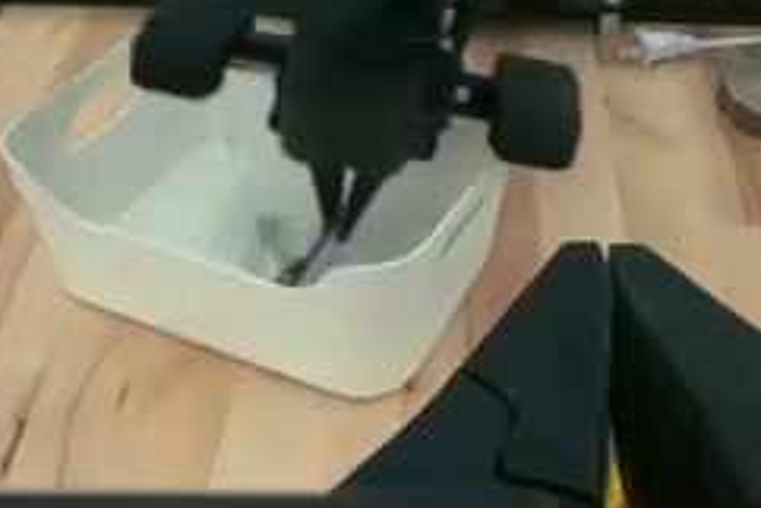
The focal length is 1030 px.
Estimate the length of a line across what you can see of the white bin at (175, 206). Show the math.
Physical size ≈ 20.6 cm
Opposite edges: (11, 164), (474, 275)
Size in the image = sqrt((474 - 11)^2 + (275 - 164)^2) = 476 px
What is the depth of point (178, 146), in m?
0.540
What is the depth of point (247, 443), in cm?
40.4
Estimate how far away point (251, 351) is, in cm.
41.0
